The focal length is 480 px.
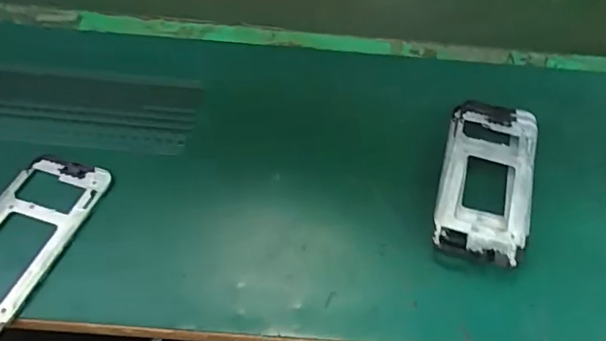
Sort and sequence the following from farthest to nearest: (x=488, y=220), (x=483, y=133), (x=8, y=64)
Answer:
(x=8, y=64) > (x=483, y=133) > (x=488, y=220)

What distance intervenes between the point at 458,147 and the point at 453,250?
0.106 metres

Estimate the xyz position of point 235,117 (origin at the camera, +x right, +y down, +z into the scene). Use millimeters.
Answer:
(-64, -54, 493)

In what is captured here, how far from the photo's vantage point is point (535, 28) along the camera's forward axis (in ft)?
2.280

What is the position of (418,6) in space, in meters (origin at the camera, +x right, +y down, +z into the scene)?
(0.171, -0.239, 0.673)

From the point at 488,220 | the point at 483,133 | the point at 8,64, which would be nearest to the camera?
the point at 488,220

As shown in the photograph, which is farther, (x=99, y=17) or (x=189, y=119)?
(x=99, y=17)

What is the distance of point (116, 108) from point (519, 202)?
397 mm

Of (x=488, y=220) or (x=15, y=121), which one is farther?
(x=15, y=121)

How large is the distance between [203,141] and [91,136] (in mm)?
105

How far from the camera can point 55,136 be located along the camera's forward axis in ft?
1.602

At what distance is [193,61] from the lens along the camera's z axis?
21.14 inches

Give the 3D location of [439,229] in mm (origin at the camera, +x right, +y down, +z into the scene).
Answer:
(114, 49, 384)

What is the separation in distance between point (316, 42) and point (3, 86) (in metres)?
0.320

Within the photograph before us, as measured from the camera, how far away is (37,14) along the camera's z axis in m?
0.592

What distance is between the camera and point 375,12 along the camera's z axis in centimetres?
68.8

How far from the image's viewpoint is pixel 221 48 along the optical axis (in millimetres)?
543

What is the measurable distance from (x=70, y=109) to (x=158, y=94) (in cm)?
8.3

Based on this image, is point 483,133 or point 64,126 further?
point 64,126

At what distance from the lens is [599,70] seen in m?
0.485

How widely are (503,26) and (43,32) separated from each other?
2.003 ft

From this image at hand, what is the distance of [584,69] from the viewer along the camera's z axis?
488 mm

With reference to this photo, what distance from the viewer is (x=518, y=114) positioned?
1.457 feet
